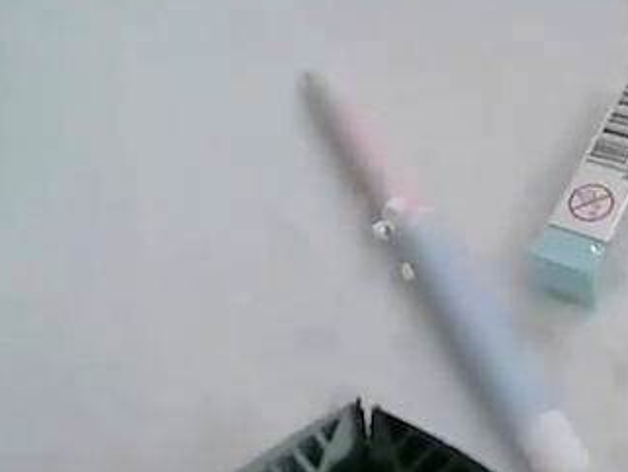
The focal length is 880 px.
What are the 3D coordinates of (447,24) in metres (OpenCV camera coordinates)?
(0.036, -0.058, 0.242)

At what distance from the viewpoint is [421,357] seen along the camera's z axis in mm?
193

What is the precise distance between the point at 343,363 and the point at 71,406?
0.071 meters

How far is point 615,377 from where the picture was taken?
18.1 centimetres

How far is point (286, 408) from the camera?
0.199 m

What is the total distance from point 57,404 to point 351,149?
0.096 m

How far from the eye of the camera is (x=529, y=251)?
0.640 feet

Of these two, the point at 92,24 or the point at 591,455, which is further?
the point at 92,24

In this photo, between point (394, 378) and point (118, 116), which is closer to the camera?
point (394, 378)

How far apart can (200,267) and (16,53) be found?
0.121m

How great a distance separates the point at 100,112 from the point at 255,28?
0.173ft

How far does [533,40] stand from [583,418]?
102 millimetres

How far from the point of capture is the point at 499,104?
22.1cm

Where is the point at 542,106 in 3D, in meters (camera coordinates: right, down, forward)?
(0.057, -0.032, 0.217)

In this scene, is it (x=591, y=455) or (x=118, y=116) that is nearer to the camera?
(x=591, y=455)

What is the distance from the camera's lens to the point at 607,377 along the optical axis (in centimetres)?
18.2

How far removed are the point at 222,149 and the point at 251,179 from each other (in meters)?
0.015

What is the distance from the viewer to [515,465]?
17.9 cm

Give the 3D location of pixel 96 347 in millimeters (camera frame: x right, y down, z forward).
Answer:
(-54, 28, 230)

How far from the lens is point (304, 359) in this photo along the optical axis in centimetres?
20.3

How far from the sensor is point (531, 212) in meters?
0.203
